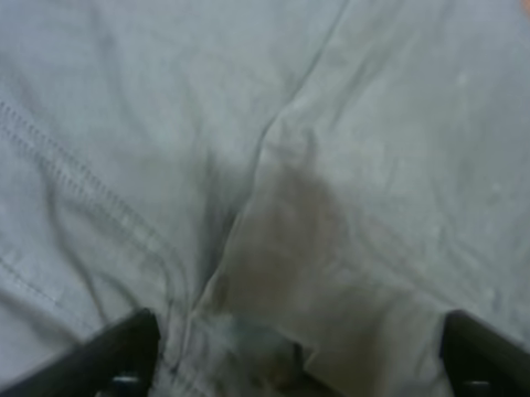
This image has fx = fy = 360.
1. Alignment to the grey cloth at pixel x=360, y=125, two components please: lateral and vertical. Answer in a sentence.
Lining up the fingers on the grey cloth at pixel x=360, y=125 means moving them 2.8 centimeters to the right and 3.2 centimeters up.
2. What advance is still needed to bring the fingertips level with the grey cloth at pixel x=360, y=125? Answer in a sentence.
Looking down the gripper's axis, the fingertips are behind the grey cloth at pixel x=360, y=125 by 9.5 centimeters.
